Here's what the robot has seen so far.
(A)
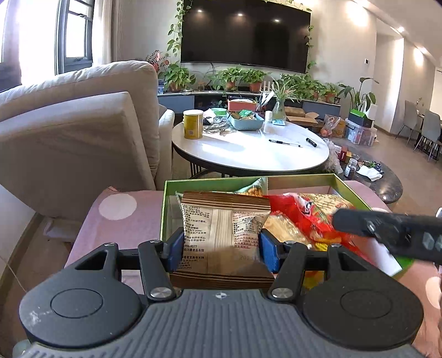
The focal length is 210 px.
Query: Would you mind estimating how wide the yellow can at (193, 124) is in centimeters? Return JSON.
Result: {"value_cm": 8.1}
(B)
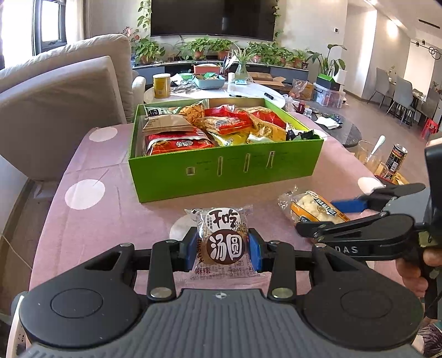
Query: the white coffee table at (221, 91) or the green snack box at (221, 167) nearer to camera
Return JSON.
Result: {"value": "green snack box"}
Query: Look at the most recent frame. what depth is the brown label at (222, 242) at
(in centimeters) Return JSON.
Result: {"value_cm": 13.3}
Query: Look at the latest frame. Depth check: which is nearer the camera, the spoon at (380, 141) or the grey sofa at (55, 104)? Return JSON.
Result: {"value": "grey sofa"}
